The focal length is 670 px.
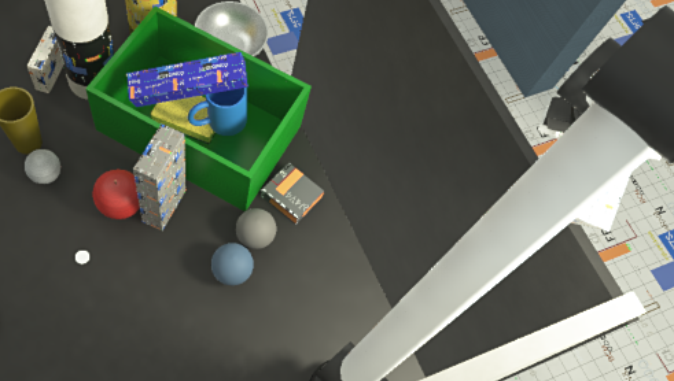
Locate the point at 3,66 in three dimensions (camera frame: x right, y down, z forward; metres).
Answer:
(-0.595, -0.224, 1.150)

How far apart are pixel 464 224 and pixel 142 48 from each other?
2.308 feet

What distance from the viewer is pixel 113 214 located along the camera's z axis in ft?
3.342

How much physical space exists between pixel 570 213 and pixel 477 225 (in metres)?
0.094

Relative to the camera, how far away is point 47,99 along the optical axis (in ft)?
3.731

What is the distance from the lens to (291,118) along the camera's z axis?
1084 mm

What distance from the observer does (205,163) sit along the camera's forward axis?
40.92 inches

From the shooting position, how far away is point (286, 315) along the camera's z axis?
104.5cm

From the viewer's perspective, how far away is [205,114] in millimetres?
1150

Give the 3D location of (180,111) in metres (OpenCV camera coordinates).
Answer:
(-0.270, -0.137, 1.143)

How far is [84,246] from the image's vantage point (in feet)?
3.380

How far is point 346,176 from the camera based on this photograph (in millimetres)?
1850

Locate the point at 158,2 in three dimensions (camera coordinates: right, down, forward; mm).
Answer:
(-300, -317, 1120)

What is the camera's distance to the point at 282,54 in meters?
2.304
